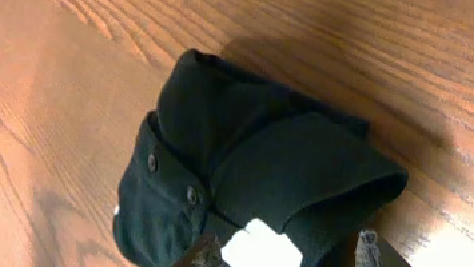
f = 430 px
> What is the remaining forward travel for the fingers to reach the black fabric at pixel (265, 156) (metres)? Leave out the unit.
0.133
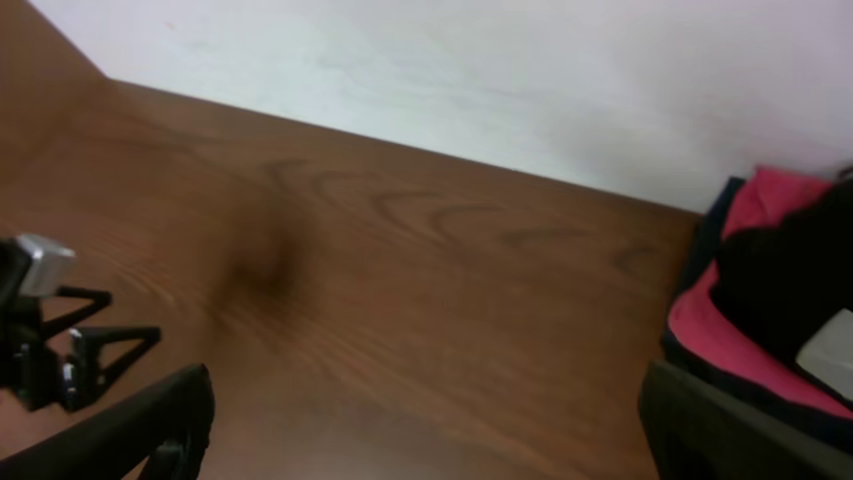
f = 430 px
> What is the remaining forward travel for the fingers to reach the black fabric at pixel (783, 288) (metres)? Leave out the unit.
0.219
